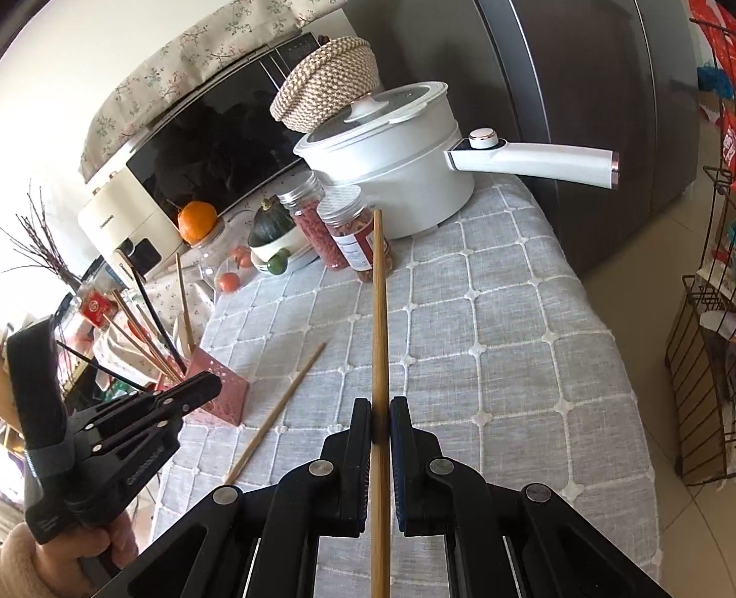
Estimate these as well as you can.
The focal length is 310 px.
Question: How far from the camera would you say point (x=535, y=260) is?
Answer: Approx. 0.311 m

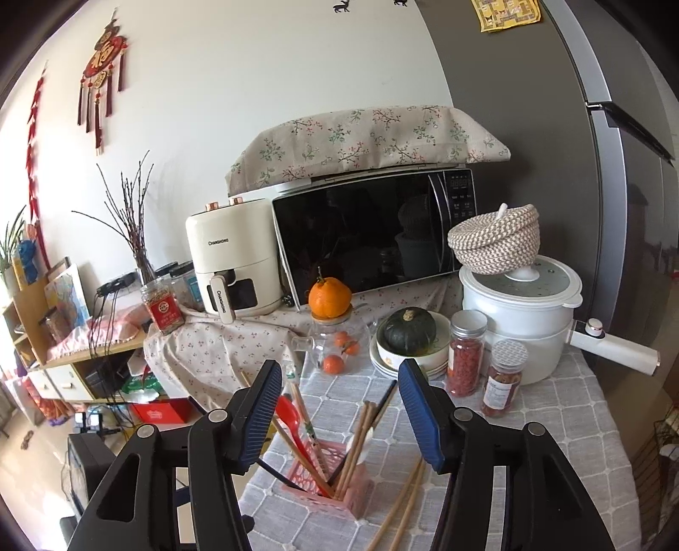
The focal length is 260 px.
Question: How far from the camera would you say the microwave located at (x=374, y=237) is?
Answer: Approx. 0.536 m

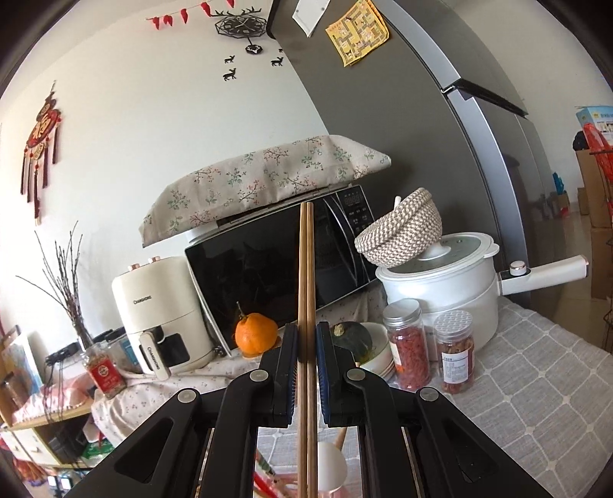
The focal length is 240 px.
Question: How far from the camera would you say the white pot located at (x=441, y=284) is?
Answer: Approx. 0.300 m

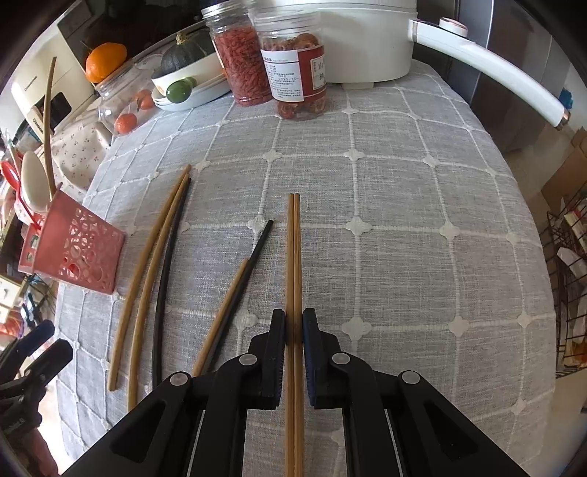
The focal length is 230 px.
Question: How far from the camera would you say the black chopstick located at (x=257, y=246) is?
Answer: Approx. 0.156 m

